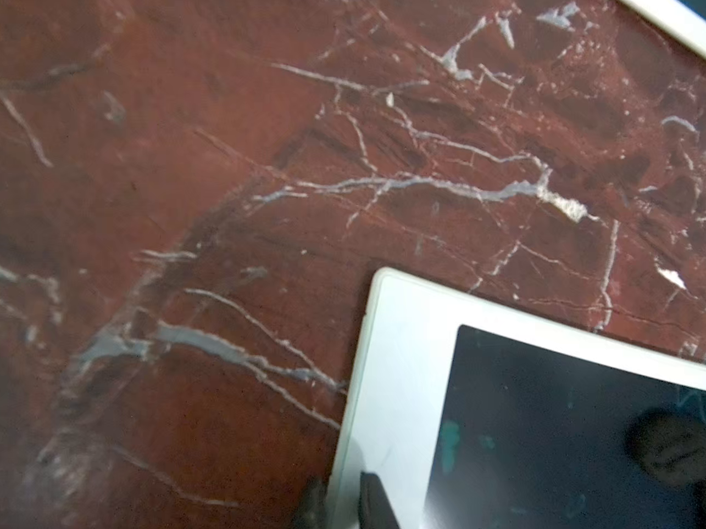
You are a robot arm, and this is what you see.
**How far is pixel 585,366 from where the picture was taken? (in cm) Round it. Leave out the unit.**
12

**How far is pixel 313,459 from me, looking through this camera? (in cm) Round it. Leave out the unit.**
10

**Which object lies further away from the lens, pixel 473,177 or pixel 253,517?**
pixel 473,177

**How far is pixel 253,517 to pixel 643,189? (in cm) Round it. Leave out the unit.**
16

**How far into the scene is pixel 606,467, counting from the camera? (in cm) Round it. Leave out the unit.**
12

**Farther one, pixel 326,191 or pixel 643,189?**
pixel 643,189

